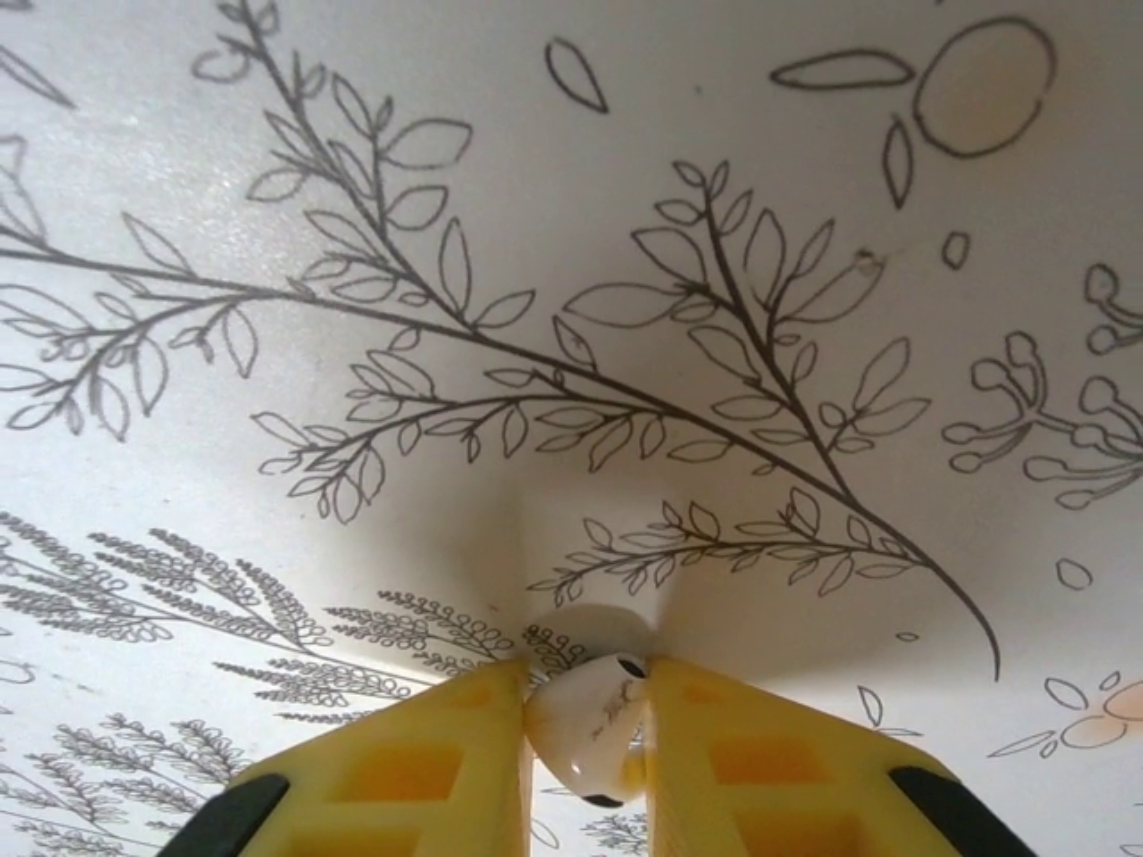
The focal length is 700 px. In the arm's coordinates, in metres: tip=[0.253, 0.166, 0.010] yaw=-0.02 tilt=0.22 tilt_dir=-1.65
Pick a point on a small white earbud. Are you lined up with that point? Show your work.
Small white earbud: at (584, 715)
Going straight down, the gripper lands at: (585, 693)
Error right in the picture ~ 0.000 m
Error up in the picture ~ 0.006 m (measured parallel to the ground, though from here the point appears below the landing spot)
Picture right, in the arm's axes = (cos(yaw), sin(yaw)) = (cos(-0.02), sin(-0.02)) = (1.000, -0.020)
Picture up, in the arm's axes = (-sin(yaw), cos(yaw)) = (0.020, 1.000)
Move = error right * picture right + error up * picture up = 0.000 * (1.000, -0.020) + 0.006 * (0.020, 1.000) = (0.000, 0.006) m
New position = tip + move = (0.253, 0.166) + (0.000, 0.006) = (0.253, 0.172) m
Distance to move = sqrt(0.000**2 + 0.006**2) = 0.006 m
Lined up (within 0.02 m)? 0.006 < 0.02, so yes
